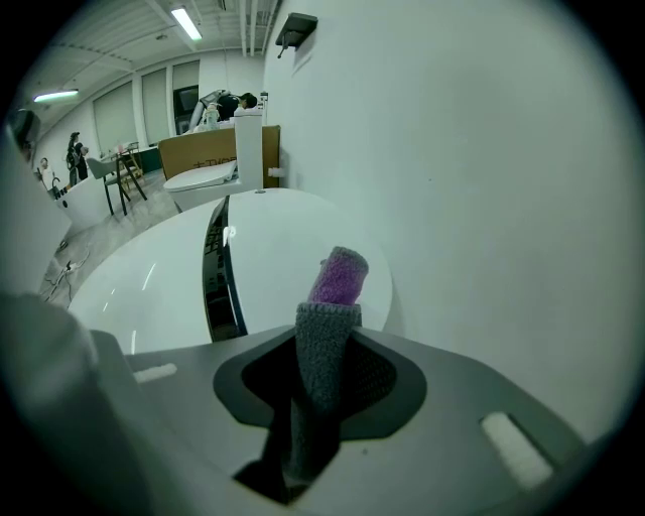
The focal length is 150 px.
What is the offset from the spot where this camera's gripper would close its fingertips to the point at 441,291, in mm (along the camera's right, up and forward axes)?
(151, 5, 44)

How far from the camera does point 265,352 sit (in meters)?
0.06

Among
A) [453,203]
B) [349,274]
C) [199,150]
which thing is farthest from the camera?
[199,150]

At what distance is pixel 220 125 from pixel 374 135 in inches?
50.43

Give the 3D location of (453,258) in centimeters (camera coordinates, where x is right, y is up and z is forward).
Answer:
(14.4, -0.8, 13.6)

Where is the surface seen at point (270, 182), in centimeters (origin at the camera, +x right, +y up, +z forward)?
(-38.8, 52.9, 109.6)

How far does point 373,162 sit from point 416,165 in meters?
0.08

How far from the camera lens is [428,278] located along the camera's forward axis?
167 millimetres

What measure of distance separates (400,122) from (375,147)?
59 millimetres

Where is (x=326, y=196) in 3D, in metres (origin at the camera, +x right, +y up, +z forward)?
(0.014, 0.150, 0.400)

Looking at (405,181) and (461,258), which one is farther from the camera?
(405,181)

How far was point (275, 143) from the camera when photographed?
91.6 centimetres

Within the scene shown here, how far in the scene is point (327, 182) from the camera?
384mm

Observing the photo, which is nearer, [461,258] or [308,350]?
[308,350]

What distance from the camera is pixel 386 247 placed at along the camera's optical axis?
0.755 ft

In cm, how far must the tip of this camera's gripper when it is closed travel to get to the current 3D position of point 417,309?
16.4

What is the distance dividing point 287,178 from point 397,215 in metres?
0.75

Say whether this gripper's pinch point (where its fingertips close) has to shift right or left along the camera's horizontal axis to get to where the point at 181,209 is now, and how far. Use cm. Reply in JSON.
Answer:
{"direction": "left", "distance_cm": 76.8}

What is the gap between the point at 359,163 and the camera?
25.2 cm

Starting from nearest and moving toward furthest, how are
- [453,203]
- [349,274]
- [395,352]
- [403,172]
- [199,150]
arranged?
[395,352]
[349,274]
[453,203]
[403,172]
[199,150]

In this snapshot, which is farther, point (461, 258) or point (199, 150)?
point (199, 150)

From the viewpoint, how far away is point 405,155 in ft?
0.54

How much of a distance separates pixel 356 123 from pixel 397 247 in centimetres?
23.7

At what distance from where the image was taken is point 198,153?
0.75m

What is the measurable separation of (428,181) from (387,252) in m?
0.12

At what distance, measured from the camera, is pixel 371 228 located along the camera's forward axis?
257mm

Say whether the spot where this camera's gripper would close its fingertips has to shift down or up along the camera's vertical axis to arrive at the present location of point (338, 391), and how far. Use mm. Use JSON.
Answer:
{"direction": "down", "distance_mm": 36}
